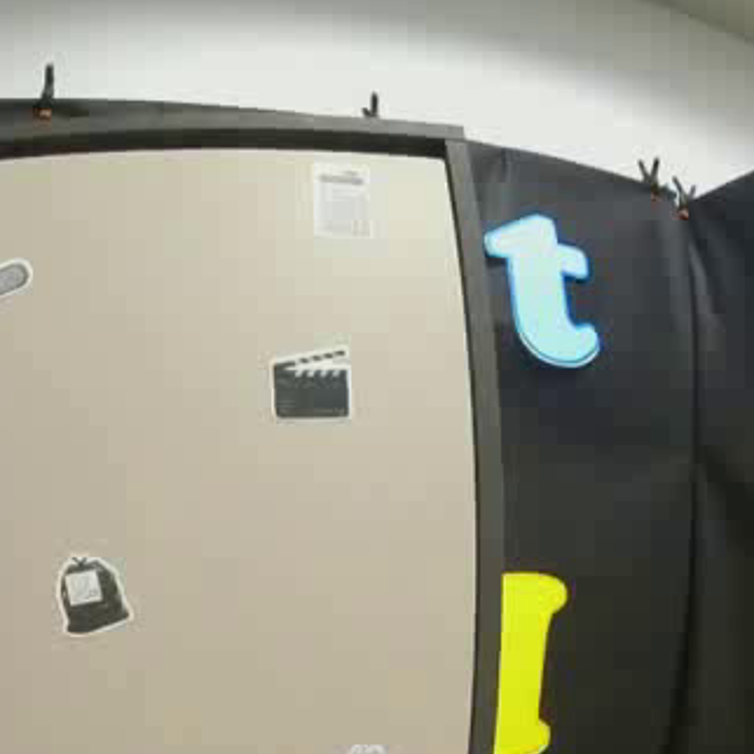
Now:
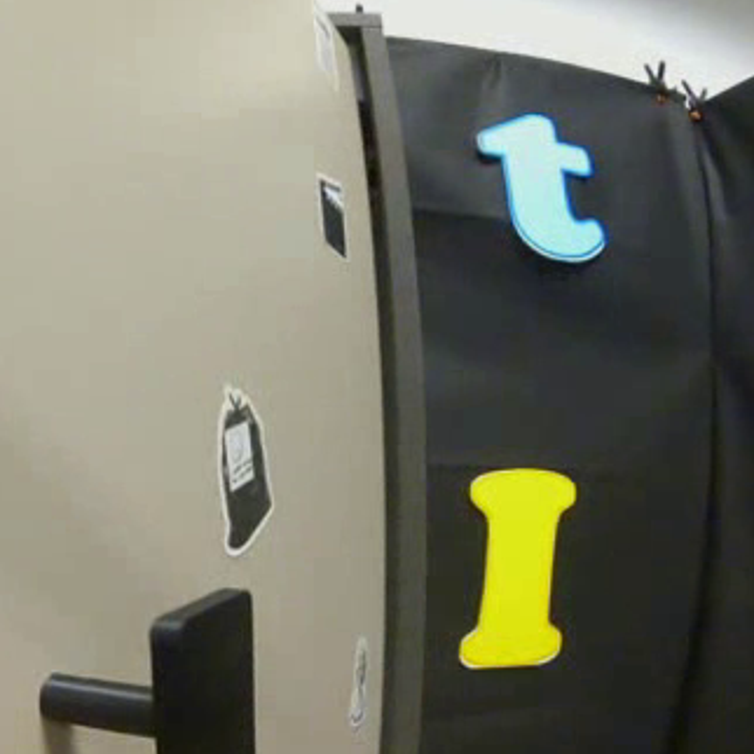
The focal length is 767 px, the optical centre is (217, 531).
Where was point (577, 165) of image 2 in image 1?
[575, 267]
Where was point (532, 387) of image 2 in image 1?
[530, 491]
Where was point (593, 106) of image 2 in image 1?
[586, 204]
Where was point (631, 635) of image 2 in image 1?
[613, 729]
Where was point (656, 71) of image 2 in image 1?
[650, 168]
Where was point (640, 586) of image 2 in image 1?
[622, 682]
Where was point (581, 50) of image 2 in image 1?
[577, 145]
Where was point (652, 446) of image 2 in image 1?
[635, 547]
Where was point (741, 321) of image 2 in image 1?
[721, 422]
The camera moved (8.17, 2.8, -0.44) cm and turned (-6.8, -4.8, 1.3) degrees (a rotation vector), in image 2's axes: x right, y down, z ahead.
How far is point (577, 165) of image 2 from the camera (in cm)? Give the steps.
Same point in image 1: (575, 267)
Lens distortion: too large to triangulate
Depth by eye ≈ 89.7 cm
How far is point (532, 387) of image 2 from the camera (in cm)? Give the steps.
Same point in image 1: (530, 491)
Lens distortion: too large to triangulate
Depth by eye ≈ 94.1 cm
